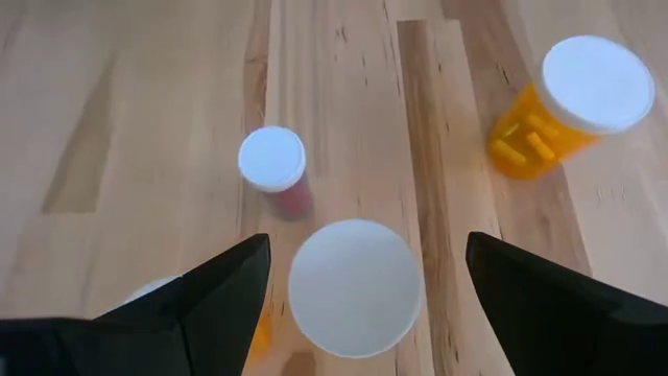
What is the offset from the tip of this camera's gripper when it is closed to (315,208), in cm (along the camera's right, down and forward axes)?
(-2.5, -0.8, 8.0)

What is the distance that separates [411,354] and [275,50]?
0.657 ft

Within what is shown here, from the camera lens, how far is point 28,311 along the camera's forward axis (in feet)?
0.56

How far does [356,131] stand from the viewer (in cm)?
20.6

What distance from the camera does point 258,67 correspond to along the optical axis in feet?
0.73

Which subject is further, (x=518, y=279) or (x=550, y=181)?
(x=550, y=181)

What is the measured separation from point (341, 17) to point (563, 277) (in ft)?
0.72

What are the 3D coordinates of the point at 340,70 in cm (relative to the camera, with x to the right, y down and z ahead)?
(0.0, -7.7, 22.1)

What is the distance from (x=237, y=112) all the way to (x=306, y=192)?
0.08 meters

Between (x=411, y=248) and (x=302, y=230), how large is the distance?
0.06m

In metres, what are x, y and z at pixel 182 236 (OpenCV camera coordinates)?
(-0.087, 0.026, 0.184)

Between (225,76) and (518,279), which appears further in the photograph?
(225,76)

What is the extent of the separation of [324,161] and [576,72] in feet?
0.42

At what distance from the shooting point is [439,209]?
18.9 cm

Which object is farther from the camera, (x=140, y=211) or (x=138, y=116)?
(x=138, y=116)

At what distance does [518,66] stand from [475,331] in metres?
0.17

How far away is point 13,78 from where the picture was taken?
219 mm

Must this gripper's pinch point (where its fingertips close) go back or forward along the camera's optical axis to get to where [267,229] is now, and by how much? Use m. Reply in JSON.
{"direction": "forward", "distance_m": 0.076}

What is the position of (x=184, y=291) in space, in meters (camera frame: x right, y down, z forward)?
(-0.031, 0.020, 0.067)

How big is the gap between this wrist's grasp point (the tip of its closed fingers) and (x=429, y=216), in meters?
0.09

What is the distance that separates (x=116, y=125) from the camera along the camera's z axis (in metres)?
0.21

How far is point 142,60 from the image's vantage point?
224 mm

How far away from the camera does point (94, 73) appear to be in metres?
0.22

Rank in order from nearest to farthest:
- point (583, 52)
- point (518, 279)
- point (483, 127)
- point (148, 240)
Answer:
1. point (518, 279)
2. point (583, 52)
3. point (148, 240)
4. point (483, 127)

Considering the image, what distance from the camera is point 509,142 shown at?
179 mm

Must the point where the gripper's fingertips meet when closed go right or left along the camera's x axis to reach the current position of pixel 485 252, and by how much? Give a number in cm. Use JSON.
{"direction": "right", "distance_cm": 2.9}

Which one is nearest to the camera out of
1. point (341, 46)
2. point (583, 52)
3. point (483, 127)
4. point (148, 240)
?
point (583, 52)
